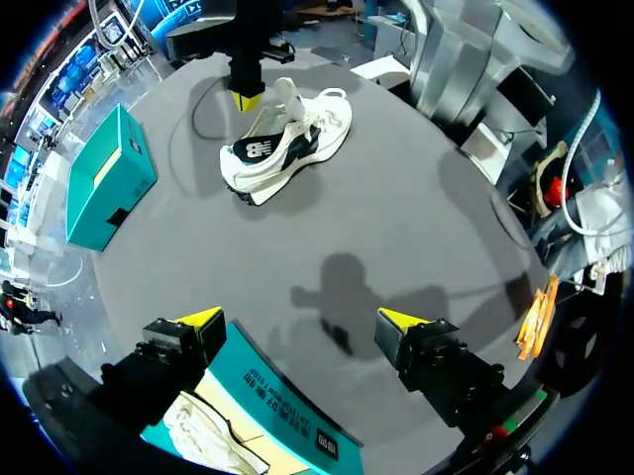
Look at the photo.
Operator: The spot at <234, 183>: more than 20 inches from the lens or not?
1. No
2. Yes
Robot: 1. No
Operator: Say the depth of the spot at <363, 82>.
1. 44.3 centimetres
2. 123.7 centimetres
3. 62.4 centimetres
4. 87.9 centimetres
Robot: 1. 44.3 centimetres
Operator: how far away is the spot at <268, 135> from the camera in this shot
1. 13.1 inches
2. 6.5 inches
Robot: 1. 13.1 inches
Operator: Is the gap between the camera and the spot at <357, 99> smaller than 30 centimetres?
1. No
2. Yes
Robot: 1. No
